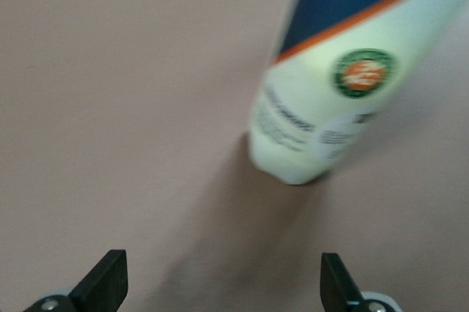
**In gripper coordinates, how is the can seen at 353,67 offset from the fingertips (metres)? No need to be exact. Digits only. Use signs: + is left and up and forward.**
(-0.06, 0.10, -0.01)

